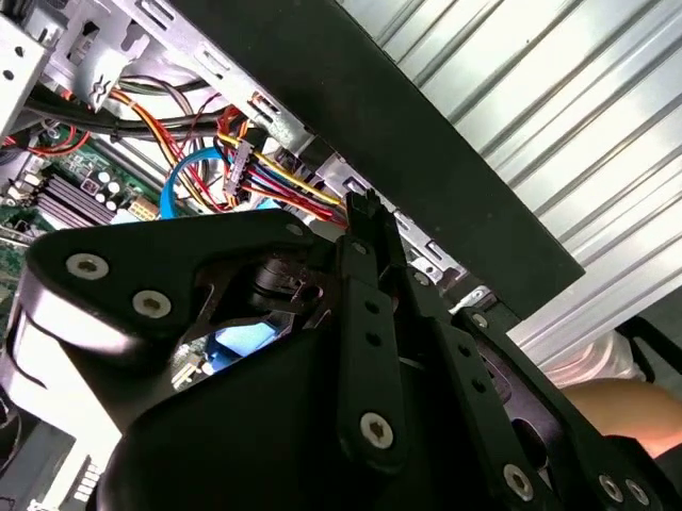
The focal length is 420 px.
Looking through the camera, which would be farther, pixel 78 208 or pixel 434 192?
pixel 78 208

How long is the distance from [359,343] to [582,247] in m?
0.38

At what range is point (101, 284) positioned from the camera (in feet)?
0.23

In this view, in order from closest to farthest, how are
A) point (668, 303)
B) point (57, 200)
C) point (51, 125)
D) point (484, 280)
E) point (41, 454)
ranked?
point (484, 280)
point (51, 125)
point (57, 200)
point (41, 454)
point (668, 303)

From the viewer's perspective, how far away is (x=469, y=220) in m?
0.17

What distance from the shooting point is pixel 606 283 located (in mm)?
410

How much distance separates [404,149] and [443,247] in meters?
0.05

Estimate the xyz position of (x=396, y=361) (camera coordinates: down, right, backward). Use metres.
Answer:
(0.021, 0.011, -0.081)

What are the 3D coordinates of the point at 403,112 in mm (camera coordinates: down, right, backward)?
(-50, 23, -149)

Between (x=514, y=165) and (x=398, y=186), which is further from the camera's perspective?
(x=514, y=165)

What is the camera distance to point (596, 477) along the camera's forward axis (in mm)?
82

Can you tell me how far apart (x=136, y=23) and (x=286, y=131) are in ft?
0.48

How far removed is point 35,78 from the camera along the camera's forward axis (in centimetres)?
15.2

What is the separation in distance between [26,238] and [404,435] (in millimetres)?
373

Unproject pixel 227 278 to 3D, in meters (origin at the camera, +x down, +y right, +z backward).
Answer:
(0.006, -0.027, -0.101)

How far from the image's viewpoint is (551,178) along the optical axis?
35.4cm

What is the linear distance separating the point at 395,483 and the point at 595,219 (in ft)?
1.27

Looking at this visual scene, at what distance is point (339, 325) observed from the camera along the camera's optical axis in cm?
8.8

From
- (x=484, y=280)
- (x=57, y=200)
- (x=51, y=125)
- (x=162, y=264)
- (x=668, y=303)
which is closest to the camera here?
(x=162, y=264)

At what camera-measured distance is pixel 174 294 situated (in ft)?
0.25

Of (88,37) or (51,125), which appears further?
(51,125)

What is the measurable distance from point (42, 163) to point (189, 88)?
125 millimetres

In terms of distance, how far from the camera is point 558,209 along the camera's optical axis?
369 millimetres
